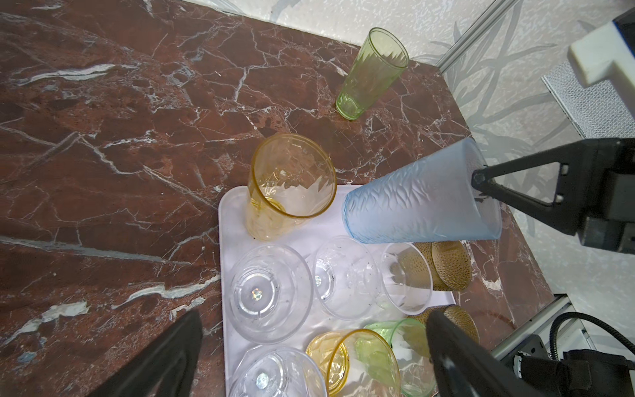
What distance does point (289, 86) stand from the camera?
17.47 inches

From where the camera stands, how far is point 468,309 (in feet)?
1.40

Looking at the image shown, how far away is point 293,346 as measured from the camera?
28.1 centimetres

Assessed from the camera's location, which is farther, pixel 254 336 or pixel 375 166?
pixel 375 166

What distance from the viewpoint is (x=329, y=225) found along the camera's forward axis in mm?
364

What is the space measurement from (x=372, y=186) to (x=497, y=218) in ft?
0.41

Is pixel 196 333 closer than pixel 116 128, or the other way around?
pixel 196 333

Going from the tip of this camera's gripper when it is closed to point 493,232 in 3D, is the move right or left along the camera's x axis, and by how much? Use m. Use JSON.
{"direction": "right", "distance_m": 0.160}

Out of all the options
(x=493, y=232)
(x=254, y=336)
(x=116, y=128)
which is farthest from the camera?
(x=116, y=128)

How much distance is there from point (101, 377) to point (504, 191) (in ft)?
1.33

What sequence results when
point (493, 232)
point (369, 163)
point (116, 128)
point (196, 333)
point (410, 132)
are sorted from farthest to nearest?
point (410, 132)
point (369, 163)
point (116, 128)
point (493, 232)
point (196, 333)

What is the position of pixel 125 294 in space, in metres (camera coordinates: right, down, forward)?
(-0.203, 0.097, 0.237)

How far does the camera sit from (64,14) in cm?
31.7

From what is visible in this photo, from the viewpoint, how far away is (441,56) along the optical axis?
0.76 metres

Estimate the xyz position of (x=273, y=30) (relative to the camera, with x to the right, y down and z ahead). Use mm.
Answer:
(-93, -338, 483)

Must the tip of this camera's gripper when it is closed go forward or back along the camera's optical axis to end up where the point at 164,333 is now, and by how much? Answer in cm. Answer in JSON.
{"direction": "back", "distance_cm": 1.7}

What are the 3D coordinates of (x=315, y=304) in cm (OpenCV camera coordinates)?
(-0.1, 13.9, 31.1)

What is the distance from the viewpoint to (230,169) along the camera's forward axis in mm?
333

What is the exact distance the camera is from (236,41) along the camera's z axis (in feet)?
1.41

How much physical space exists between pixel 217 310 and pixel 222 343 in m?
0.03

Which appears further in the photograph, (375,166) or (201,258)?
(375,166)

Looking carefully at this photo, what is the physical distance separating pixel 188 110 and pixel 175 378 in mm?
351

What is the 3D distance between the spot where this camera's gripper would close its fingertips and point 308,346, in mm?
227

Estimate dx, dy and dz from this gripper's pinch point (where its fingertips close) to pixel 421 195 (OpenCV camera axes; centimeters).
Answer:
(10.5, -5.3, 12.6)

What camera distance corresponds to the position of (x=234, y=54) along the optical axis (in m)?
0.41

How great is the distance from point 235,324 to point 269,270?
6.9 cm

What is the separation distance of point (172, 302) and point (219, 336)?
6.4cm
